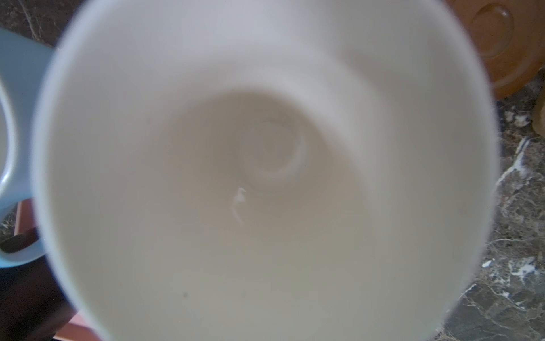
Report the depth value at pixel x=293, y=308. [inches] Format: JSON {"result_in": 2.6}
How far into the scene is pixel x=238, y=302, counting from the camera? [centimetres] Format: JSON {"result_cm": 6.3}
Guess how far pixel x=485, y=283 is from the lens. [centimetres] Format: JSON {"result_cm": 22.0}
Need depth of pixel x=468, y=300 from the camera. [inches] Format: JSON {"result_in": 8.8}
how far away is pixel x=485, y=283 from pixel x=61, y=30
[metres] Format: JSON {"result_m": 0.490}
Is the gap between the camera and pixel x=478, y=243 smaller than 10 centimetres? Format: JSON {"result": true}
